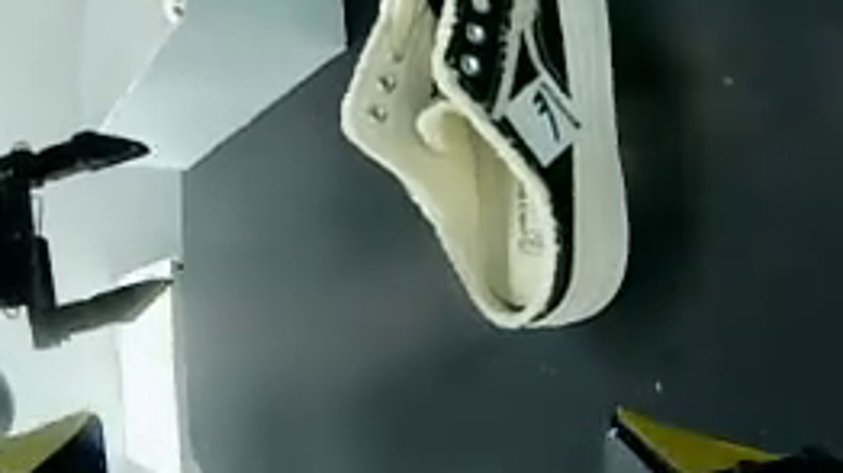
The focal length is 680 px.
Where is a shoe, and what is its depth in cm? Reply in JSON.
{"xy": [500, 94], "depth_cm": 29.6}
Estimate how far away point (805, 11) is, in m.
0.238
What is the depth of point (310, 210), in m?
0.570
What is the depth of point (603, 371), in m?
0.320
